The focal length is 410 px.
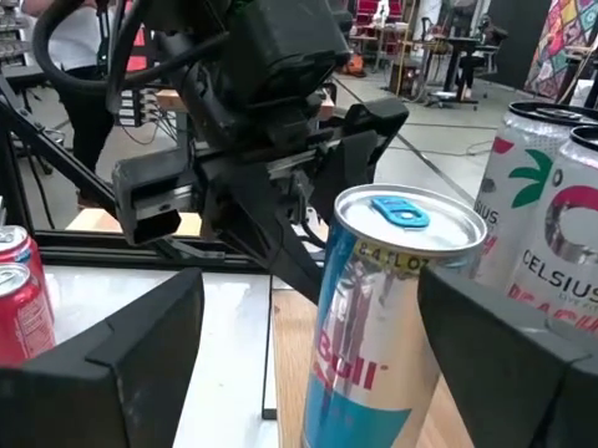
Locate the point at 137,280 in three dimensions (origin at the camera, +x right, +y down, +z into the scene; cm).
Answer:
(-22.9, 8.0, 55.4)

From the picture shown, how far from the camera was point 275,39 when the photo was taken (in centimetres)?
17.6

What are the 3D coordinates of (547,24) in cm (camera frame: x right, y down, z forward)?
(265.5, -214.4, 444.7)

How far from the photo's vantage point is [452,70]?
5040mm

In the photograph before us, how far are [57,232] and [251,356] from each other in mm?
384

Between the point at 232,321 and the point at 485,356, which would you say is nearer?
the point at 485,356

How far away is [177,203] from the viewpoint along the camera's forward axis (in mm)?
193

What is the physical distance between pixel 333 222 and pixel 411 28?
550.2 cm

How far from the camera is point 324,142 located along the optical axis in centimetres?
23.9

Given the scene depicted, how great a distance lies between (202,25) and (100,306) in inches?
16.72

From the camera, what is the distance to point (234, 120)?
0.209 m

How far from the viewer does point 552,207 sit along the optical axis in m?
0.179

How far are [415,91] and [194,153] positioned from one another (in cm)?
547.2

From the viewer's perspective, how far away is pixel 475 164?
3.628 metres

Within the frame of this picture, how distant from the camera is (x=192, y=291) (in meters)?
0.089

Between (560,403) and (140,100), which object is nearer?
(560,403)

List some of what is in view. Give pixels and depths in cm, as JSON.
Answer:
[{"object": "can", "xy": [386, 310], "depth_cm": 13.1}]

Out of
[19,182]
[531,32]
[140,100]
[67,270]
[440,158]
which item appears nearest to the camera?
[19,182]
